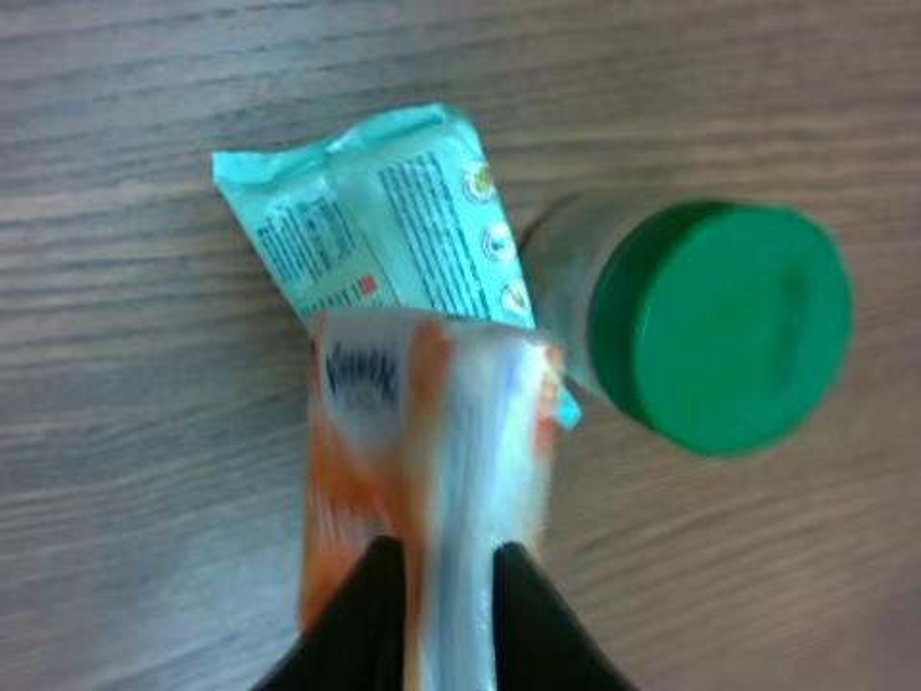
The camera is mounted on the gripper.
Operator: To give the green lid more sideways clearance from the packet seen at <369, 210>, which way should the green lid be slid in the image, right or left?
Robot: Right.
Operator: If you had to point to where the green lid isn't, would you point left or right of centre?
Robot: Left.
